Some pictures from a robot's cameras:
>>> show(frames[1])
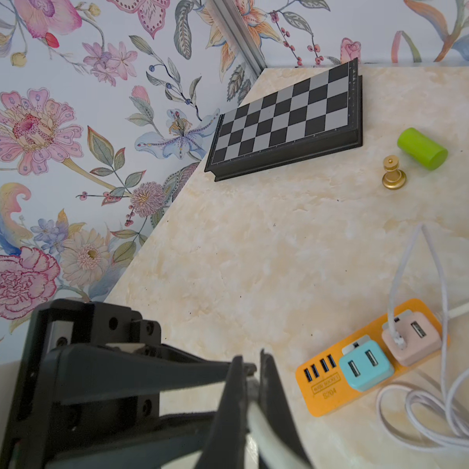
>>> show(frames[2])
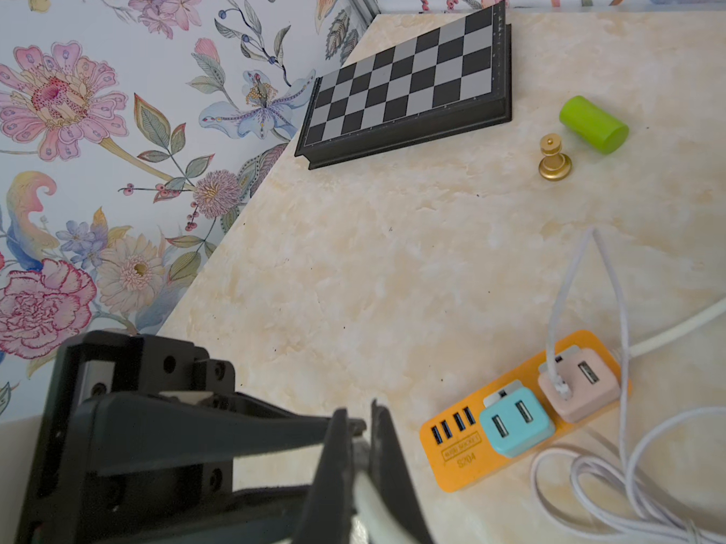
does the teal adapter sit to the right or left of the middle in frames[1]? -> right
